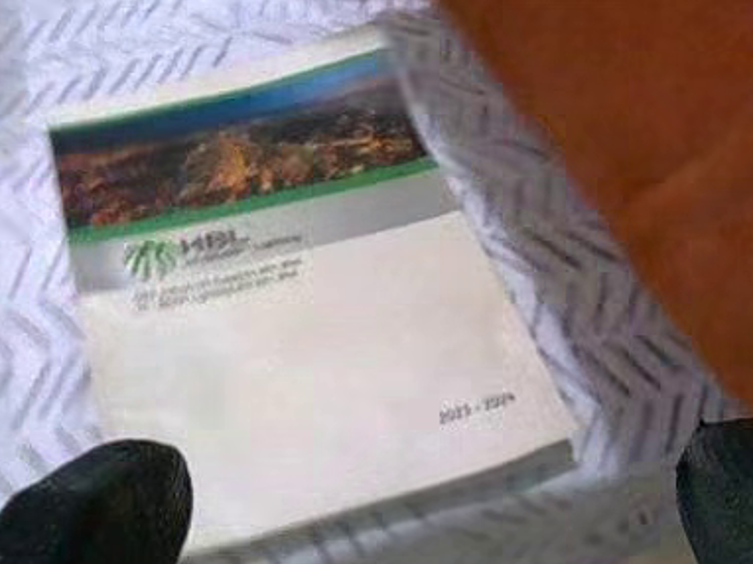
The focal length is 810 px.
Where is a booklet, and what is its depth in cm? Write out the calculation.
Pixel: (300, 318)
Edges: (88, 352), (478, 244)
Size in pixels = sqrt((478 - 88)**2 + (352 - 244)**2) = 405 px
True size ~ 20.0 cm
Distance = focal length * true size / size in pixels = 810 * 20.0 / 405 = 40.0 cm
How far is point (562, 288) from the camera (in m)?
0.408
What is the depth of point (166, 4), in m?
0.517
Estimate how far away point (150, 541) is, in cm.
9.0
